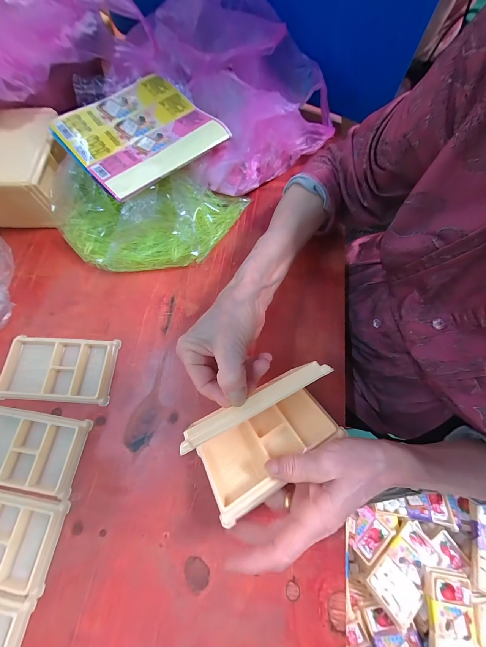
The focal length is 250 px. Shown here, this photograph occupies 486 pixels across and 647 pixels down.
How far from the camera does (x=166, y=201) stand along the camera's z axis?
1.151 ft

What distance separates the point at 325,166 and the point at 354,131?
52mm

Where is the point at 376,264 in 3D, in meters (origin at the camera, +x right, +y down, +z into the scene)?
(0.197, -0.086, 0.364)

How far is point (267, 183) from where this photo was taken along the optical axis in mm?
395

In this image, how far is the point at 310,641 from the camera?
226mm

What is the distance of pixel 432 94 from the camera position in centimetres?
18.8

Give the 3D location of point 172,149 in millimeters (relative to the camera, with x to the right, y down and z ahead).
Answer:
(-92, -226, 320)

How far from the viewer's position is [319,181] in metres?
0.27

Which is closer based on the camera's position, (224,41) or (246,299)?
(246,299)

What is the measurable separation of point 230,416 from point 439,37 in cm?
99.9

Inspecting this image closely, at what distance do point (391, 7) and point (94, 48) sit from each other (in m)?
0.38

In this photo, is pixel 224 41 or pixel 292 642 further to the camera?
pixel 224 41

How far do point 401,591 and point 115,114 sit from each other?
83.8cm

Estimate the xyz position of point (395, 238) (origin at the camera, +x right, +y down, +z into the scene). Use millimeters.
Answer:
(159, -89, 258)

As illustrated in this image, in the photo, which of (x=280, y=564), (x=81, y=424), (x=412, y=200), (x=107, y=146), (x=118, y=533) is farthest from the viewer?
(x=107, y=146)

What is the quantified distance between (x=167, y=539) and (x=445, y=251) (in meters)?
0.39

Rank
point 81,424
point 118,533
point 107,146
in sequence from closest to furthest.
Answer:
point 118,533
point 81,424
point 107,146

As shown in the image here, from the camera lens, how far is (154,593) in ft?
0.79

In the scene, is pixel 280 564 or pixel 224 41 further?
pixel 224 41

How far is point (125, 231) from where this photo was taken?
35.6 centimetres

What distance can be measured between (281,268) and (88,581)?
36.6cm

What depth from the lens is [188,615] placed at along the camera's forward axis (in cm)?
23.5

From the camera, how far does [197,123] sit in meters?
0.33
